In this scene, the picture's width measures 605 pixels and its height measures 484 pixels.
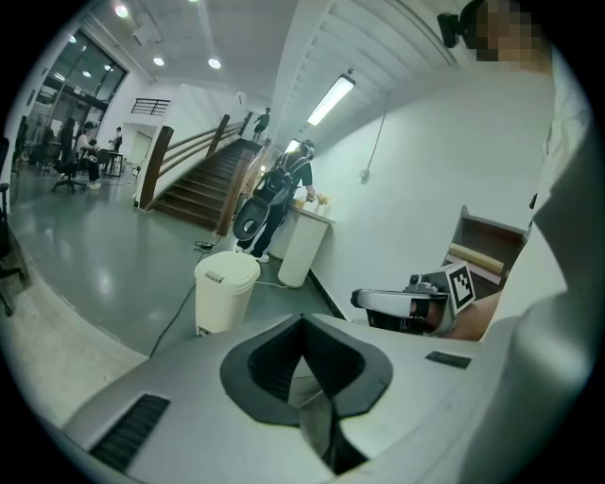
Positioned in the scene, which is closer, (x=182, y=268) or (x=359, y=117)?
(x=182, y=268)

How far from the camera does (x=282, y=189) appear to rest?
145.2 centimetres

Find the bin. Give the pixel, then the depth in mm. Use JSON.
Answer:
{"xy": [225, 288], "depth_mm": 453}

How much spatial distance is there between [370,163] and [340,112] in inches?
67.26

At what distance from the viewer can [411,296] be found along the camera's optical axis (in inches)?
6.09

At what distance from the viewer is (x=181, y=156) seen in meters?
2.125

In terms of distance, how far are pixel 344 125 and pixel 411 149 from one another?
2053mm

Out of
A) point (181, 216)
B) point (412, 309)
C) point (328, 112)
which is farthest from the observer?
point (181, 216)

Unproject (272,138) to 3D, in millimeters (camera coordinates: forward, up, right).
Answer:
(3525, 2968, -882)

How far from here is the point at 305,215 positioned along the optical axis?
4.306 feet

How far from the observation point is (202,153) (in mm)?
2914

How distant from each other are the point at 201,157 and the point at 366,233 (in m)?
4.249

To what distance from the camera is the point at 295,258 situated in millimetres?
1400

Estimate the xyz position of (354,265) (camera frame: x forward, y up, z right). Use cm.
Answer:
(118.0, -20.2, 44.3)

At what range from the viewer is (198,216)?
6.613 ft

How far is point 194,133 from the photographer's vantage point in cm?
216.0

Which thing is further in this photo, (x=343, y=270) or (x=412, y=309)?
(x=343, y=270)

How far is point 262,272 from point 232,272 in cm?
102.3
